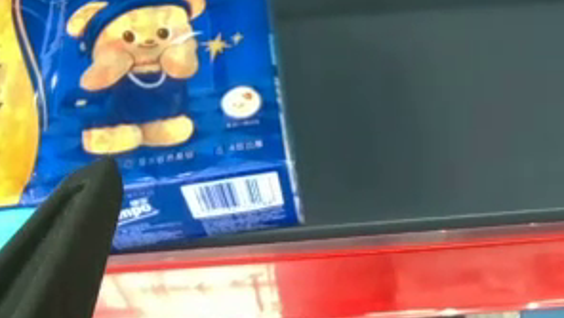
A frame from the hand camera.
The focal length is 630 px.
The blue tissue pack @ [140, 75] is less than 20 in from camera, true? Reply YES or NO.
YES.
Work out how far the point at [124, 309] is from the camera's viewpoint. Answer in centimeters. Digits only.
30.1
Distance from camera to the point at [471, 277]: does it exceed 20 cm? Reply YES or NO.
YES.
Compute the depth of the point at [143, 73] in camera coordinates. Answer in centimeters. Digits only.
27.7
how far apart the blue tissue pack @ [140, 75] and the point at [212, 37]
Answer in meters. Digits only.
0.036
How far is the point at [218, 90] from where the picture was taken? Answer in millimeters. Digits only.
266
